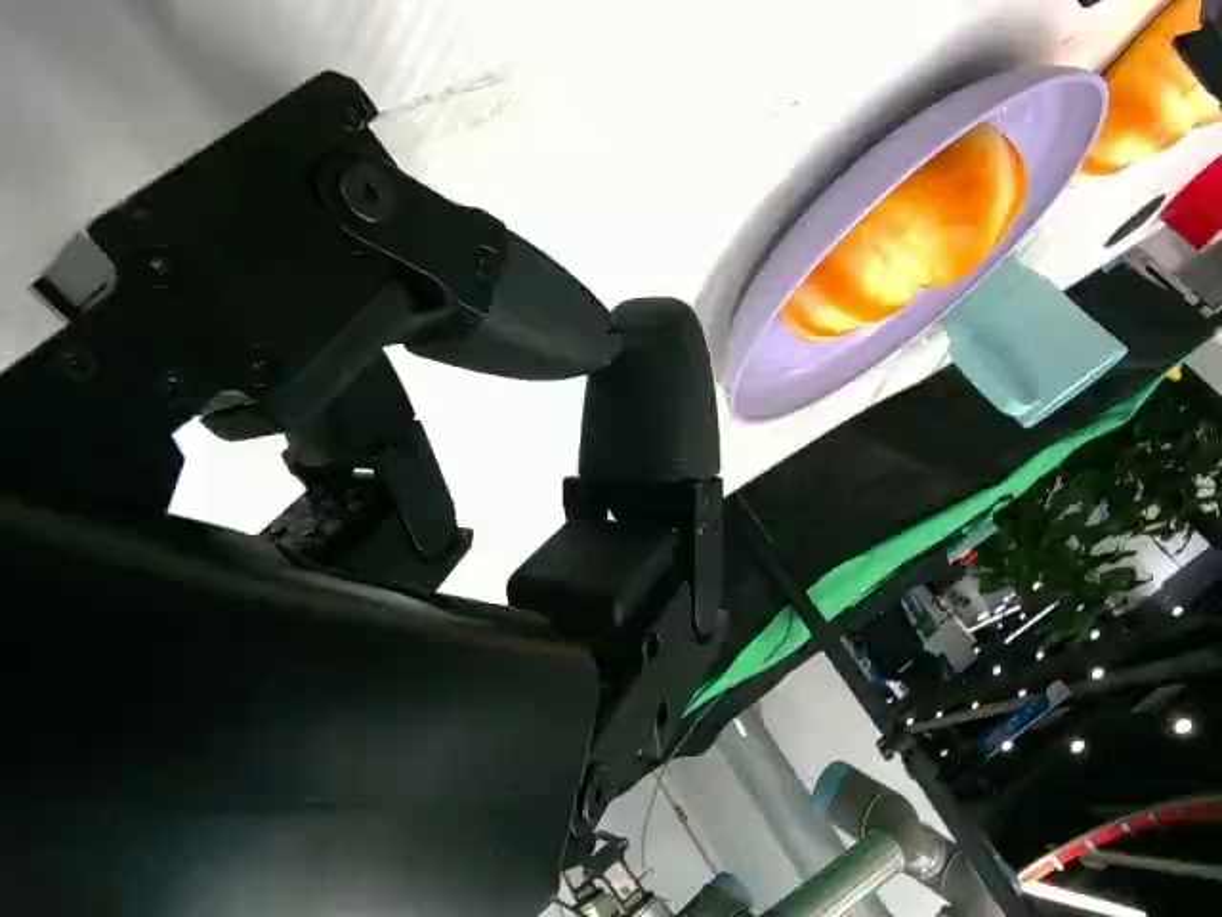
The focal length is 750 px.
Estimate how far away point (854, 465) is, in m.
0.958
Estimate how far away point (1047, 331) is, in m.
0.474
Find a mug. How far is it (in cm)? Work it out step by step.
Position in the image: (1032, 344)
Edge pixels: (979, 392), (1071, 300)
Size in pixels = √((1071 − 979)² + (392 − 300)²) = 130 px
True size ≈ 8.2 cm
Depth = focal length × true size / size in pixels = 750 × 8.2 / 130 = 47.3 cm
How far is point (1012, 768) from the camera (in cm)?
491.6
